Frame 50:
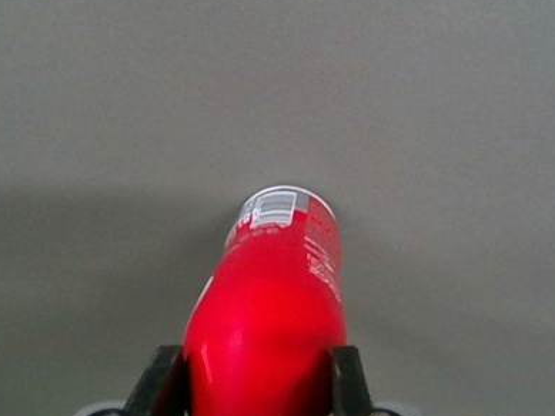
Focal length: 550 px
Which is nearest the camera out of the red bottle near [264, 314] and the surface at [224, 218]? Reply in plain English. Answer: Between the red bottle near [264, 314] and the surface at [224, 218], the lens is nearest to the red bottle near [264, 314].
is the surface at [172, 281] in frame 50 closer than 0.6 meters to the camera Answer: yes
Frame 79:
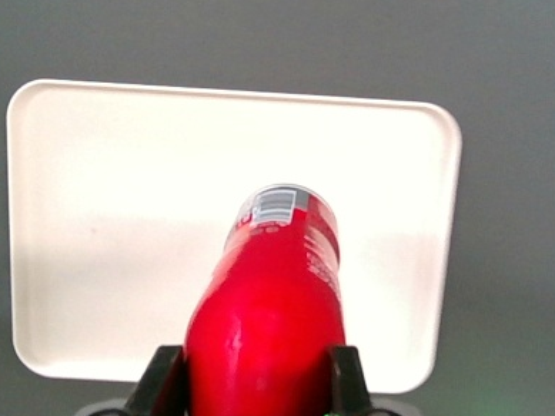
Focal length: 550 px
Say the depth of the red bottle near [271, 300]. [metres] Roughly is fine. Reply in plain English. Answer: The scene depth at the red bottle near [271, 300] is 0.15 meters.
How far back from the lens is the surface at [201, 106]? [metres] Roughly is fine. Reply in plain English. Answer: Relative to the camera, the surface at [201, 106] sits at a depth of 0.46 meters.
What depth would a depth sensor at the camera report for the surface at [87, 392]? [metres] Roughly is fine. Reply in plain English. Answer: The distance from the camera to the surface at [87, 392] is 0.52 meters.
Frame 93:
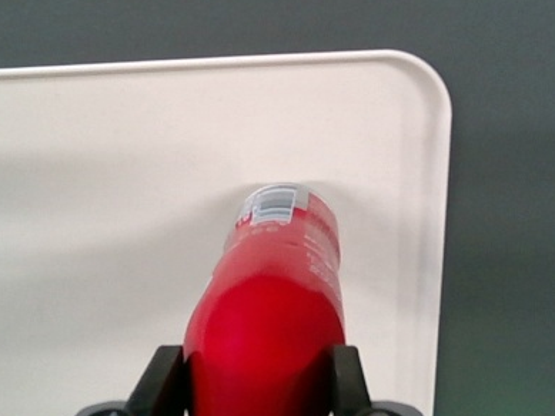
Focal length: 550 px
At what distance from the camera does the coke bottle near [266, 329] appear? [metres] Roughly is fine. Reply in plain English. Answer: In this image, the depth of the coke bottle near [266, 329] is roughly 0.14 meters.
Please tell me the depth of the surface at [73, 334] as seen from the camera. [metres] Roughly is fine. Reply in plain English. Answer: From the viewpoint of this photo, the surface at [73, 334] is 0.32 meters away.
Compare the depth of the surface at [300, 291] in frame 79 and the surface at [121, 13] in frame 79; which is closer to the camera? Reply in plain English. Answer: Between the surface at [121, 13] in frame 79 and the surface at [300, 291] in frame 79, the nearer to the camera turns out to be the surface at [300, 291] in frame 79.
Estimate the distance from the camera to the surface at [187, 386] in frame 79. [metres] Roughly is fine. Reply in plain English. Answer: The range from the camera to the surface at [187, 386] in frame 79 is 0.15 meters.
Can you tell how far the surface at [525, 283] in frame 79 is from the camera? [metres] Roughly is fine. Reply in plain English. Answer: Looking through the camera, the surface at [525, 283] in frame 79 is about 0.49 meters away.
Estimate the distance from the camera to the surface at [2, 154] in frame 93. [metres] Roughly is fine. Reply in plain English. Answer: Measured from the camera, the surface at [2, 154] in frame 93 is 0.28 meters away.
